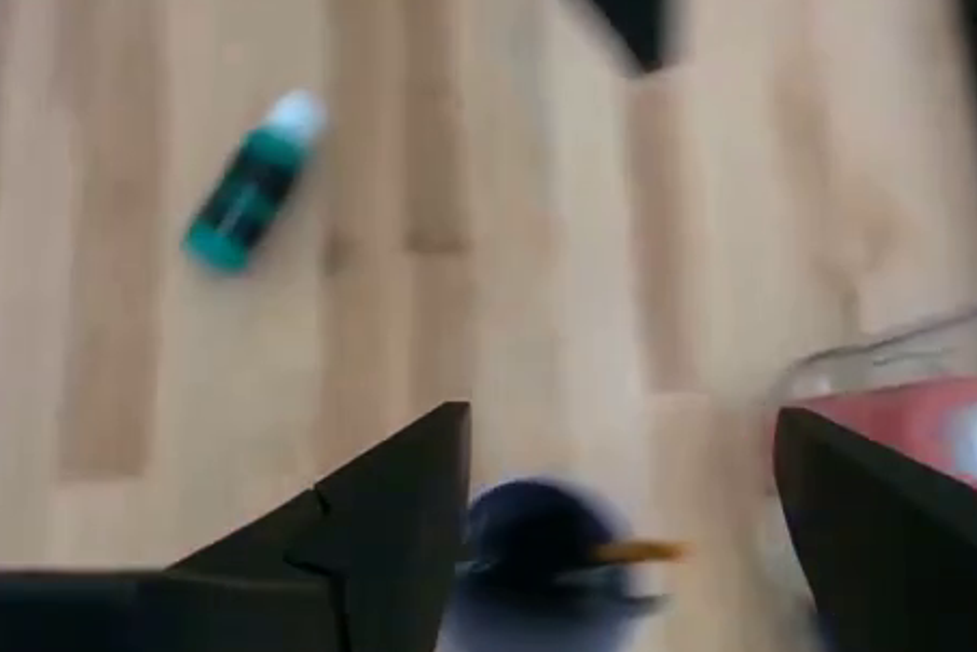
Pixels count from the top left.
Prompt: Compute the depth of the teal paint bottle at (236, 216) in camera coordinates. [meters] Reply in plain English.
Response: The depth of the teal paint bottle at (236, 216) is 0.360 meters.

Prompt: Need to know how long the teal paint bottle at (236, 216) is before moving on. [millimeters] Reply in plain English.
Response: Measured end to end, the teal paint bottle at (236, 216) is approximately 111 millimeters.

